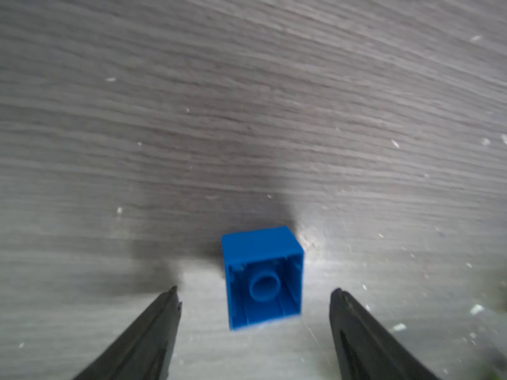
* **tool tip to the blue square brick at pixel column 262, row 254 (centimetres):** 2.9
